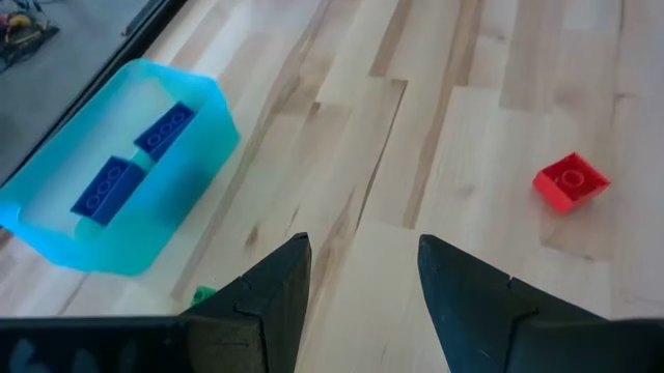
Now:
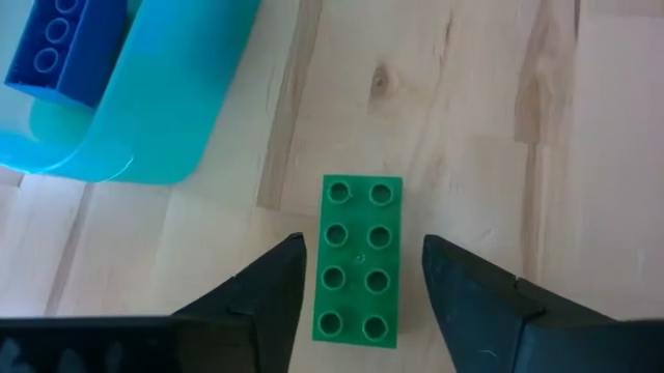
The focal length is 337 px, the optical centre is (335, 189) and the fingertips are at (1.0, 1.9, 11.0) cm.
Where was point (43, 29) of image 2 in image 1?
[97, 186]
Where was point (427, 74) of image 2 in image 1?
[277, 237]
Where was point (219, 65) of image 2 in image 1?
[171, 218]
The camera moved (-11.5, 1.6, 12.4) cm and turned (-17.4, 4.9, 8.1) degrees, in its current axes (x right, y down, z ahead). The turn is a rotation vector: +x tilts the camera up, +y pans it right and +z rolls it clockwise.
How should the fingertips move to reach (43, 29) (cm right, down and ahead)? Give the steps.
Match in image 1: (97, 186)
Lens distortion: small
Corrected for the turn = (97, 186) rotated by (17.4, -4.9, -8.1) degrees = (36, 117)
Shift in y = 117 − 29 = 88 px
Pixels from centre = 117 − 189 = -72 px
Depth = (focal length × move down − pixels from centre × move ahead) ÷ shift = (337 × 1.6 − (-72) × 12.4) ÷ 88 = (539.2 − (-892.8)) ÷ 88 = 1432 ÷ 88 = 16.3 cm
Right of the camera ≈ -14.3 cm
Down from the camera ≈ -7.8 cm
Offset = (right, down, depth) − fingertips = (-14.3, -7.8, 16.3) − (1.0, 1.9, 11.0) = (-15.3, -9.7, 5.3) cm
Would the fingertips close on that exact spot? no
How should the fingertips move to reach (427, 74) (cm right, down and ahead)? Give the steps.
Match in image 1: (277, 237)
Lens distortion: small
Corrected for the turn = (277, 237) rotated by (17.4, -4.9, -8.1) degrees = (247, 144)
Shift in x = 247 − 427 = -180 px
Pixels from centre = 247 − 335 = -88 px
Depth = (focal length × move right − pixels from centre × move ahead) ÷ shift = (337 × (-11.5) − (-88) × 12.4) ÷ (-180) = (-3875.5 − (-1091.2)) ÷ (-180) = -2784.3 ÷ (-180) = 15.5 cm
Right of the camera = (x − centre x) × depth ÷ focal length = (427 − 335) × 15.5 ÷ 337 = 4.2 cm
Down from the camera = (y − centre y) × depth ÷ focal length = (74 − 189) × 15.5 ÷ 337 = -5.3 cm
Offset = (right, down, depth) − fingertips = (4.2, -5.3, 15.5) − (1.0, 1.9, 11.0) = (3.2, -7.2, 4.5) cm
Would the fingertips close on that exact spot? no
